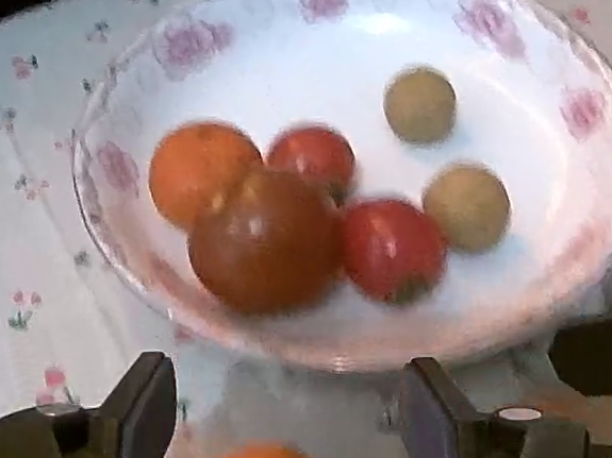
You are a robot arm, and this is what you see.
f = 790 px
> Suppose the image is rotated 180 degrees. Which of the orange fruit located at <202, 170> or the big dark tomato located at <266, 241> would end up nearer the bottom edge?
The orange fruit
> Which thirds line would the orange fruit located at <202, 170> have to cross the centre of the frame to reach: right or left?
Right
> Which has less clearance from the photo's top edge, the orange fruit located at <202, 170> or the big dark tomato located at <266, 241>?
The orange fruit
> Sliding the white floral plate located at <559, 292> straight sideways out of the frame, which way is the longer trip, left or right?
Left
> On which side should I place a label so it sits over the white floral plate located at <559, 292>, right or left?
Right
